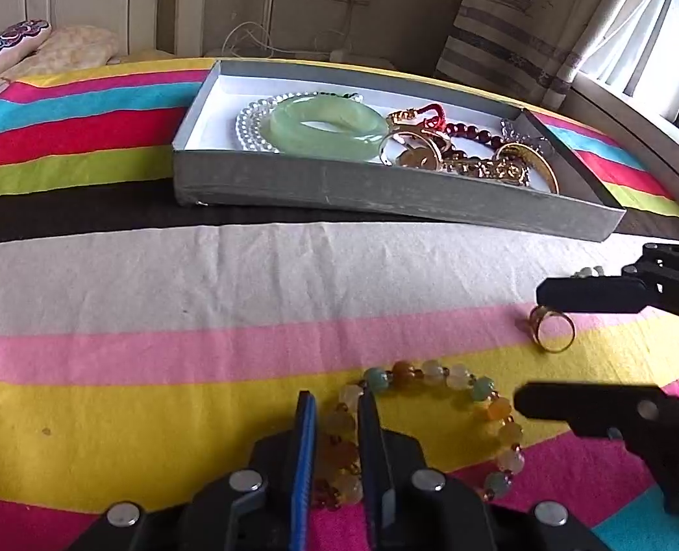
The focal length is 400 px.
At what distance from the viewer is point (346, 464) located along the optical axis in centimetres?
11.5

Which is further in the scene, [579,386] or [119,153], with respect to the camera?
[119,153]

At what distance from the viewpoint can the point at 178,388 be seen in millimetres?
125

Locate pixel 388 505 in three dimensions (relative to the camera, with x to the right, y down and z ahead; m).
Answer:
(0.010, 0.045, 0.070)

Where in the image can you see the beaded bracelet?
(443, 386)

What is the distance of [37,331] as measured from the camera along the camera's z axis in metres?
0.127

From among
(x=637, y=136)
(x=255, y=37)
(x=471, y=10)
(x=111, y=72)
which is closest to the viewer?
(x=111, y=72)

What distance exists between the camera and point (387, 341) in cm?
15.5

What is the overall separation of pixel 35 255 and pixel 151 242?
0.206 feet

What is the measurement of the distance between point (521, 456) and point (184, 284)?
0.487 feet

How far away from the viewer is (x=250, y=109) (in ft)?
0.853

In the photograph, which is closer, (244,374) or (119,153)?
(244,374)

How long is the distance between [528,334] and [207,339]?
141 mm

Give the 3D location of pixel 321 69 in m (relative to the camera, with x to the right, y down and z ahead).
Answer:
(-0.015, -0.175, 0.306)

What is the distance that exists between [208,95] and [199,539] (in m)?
0.276

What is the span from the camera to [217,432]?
117 mm

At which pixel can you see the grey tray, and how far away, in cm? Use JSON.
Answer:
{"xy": [391, 192], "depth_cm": 20.0}

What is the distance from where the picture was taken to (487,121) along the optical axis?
1.141 ft

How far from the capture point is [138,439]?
109 mm
